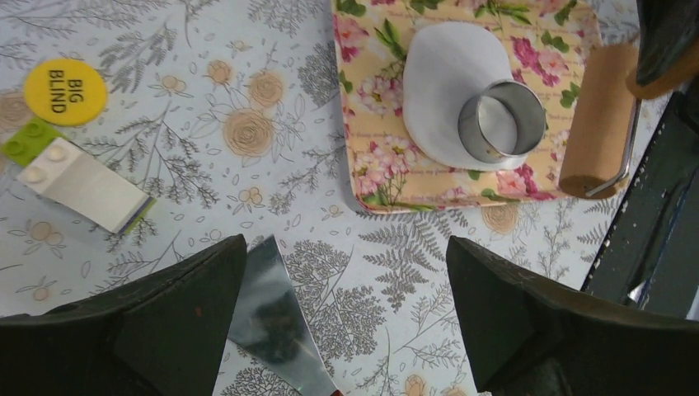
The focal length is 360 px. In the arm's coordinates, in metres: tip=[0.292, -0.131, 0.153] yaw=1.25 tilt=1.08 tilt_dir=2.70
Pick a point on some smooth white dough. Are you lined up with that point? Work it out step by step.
Smooth white dough: at (457, 62)
Where the gripper would land if lowered vertically: (307, 258)
Gap right in the image: about 0.133 m
Gap up in the image: about 0.182 m
Image right, in the arm's axes = (cos(yaw), sin(yaw)) = (cos(1.25), sin(1.25)) = (0.315, 0.949)
Image up, in the arm's axes = (-sin(yaw), cos(yaw)) = (-0.949, 0.315)
Move = gap right * image right + gap up * image up = 0.133 * (0.315, 0.949) + 0.182 * (-0.949, 0.315) = (-0.131, 0.184) m
Target = tip + move = (0.292, -0.131) + (-0.131, 0.184) = (0.161, 0.053) m
Distance to move = sqrt((-0.131)^2 + 0.184^2) = 0.226 m
Lined up (within 0.02 m)? 0.226 >= 0.02, so no
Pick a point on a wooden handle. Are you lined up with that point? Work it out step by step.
Wooden handle: at (682, 70)
Where the gripper would land if lowered vertically: (307, 258)
Gap right in the image: about 0.153 m
Gap up in the image: about 0.082 m
Image right, in the arm's axes = (cos(yaw), sin(yaw)) = (cos(1.25), sin(1.25)) = (0.315, 0.949)
Image up, in the arm's axes = (-sin(yaw), cos(yaw)) = (-0.949, 0.315)
Move = gap right * image right + gap up * image up = 0.153 * (0.315, 0.949) + 0.082 * (-0.949, 0.315) = (-0.030, 0.171) m
Target = tip + move = (0.292, -0.131) + (-0.030, 0.171) = (0.262, 0.040) m
Distance to move = sqrt((-0.030)^2 + 0.171^2) = 0.174 m
Lined up (within 0.02 m)? 0.174 >= 0.02, so no
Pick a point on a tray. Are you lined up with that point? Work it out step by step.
Tray: at (546, 30)
Where the gripper would land if lowered vertically: (307, 258)
Gap right in the image: about 0.249 m
Gap up in the image: about 0.244 m
Image right, in the arm's axes = (cos(yaw), sin(yaw)) = (cos(1.25), sin(1.25)) = (0.315, 0.949)
Image up, in the arm's axes = (-sin(yaw), cos(yaw)) = (-0.949, 0.315)
Move = gap right * image right + gap up * image up = 0.249 * (0.315, 0.949) + 0.244 * (-0.949, 0.315) = (-0.153, 0.313) m
Target = tip + move = (0.292, -0.131) + (-0.153, 0.313) = (0.139, 0.182) m
Distance to move = sqrt((-0.153)^2 + 0.313^2) = 0.348 m
Lined up (within 0.02 m)? 0.348 >= 0.02, so no
